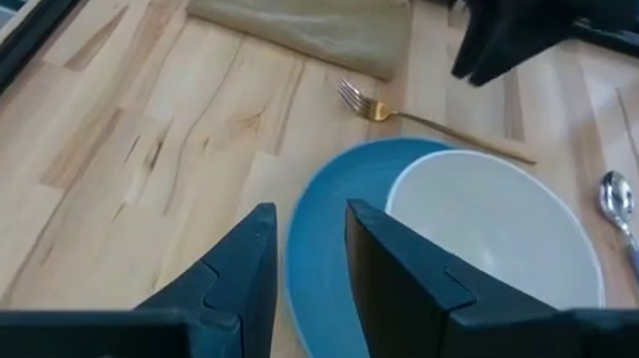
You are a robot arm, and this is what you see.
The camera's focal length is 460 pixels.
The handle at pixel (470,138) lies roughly 15.9 in from the fingertips.
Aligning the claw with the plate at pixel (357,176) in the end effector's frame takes 2.6 in right and 4.1 in down.
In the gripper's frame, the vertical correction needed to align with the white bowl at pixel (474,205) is 4.3 in down.
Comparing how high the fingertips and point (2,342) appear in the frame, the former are higher.
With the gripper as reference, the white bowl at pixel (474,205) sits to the right.
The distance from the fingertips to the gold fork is 14.5 in.
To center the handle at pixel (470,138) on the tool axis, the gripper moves 7.7 in right and 3.9 in down.
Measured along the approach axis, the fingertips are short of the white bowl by 8.4 in.
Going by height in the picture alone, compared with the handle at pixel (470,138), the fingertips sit lower.
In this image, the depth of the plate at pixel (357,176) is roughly 15.2 in.
